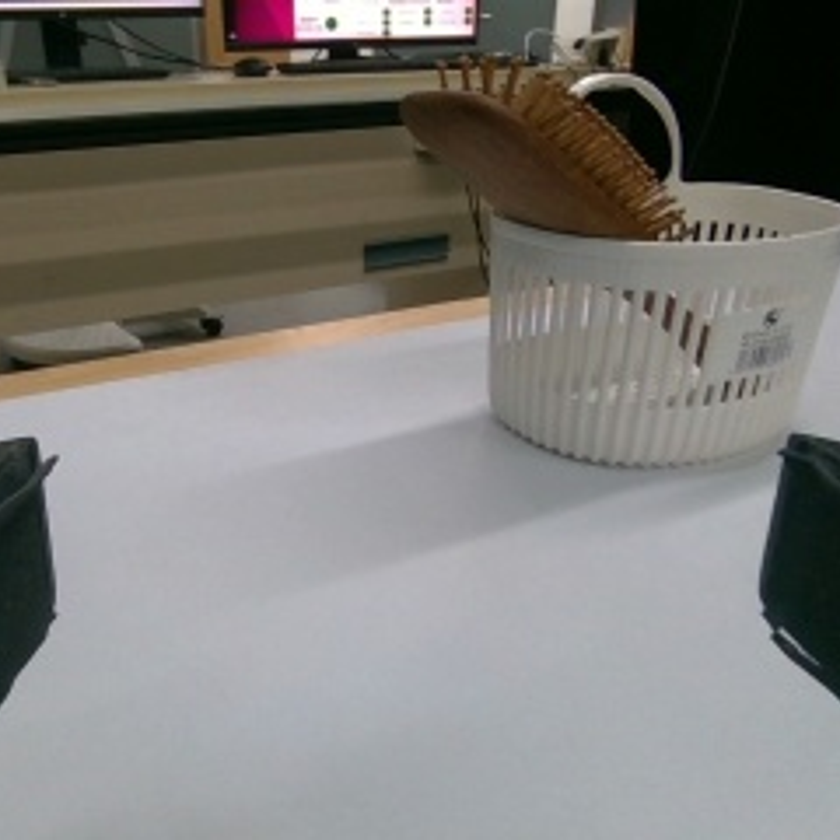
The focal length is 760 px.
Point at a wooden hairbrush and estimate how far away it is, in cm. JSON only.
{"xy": [540, 152], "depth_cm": 26.4}
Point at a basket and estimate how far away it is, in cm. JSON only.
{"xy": [652, 334], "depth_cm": 30.0}
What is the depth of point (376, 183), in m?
1.558
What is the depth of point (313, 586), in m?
0.267
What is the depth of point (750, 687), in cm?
21.9
